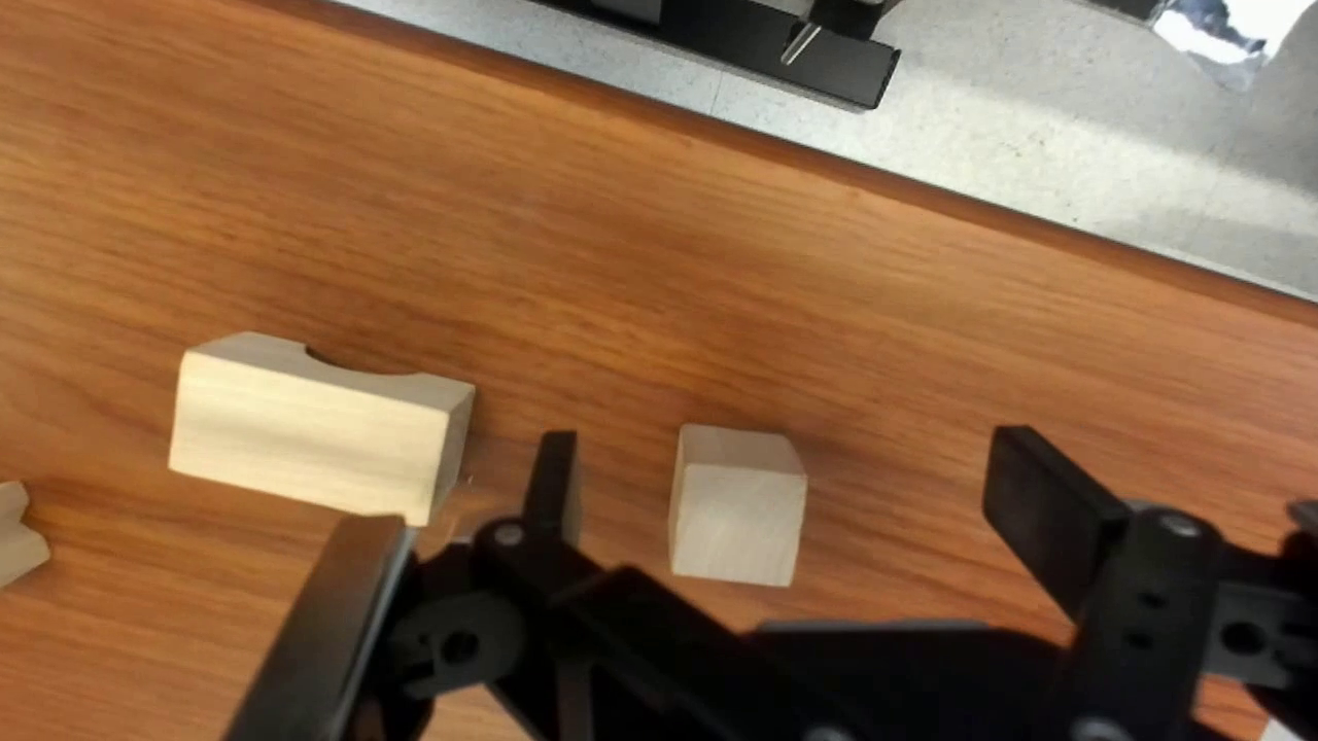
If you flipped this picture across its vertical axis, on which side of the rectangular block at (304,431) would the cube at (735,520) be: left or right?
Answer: Left
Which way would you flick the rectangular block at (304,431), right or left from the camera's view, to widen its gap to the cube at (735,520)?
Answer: Left
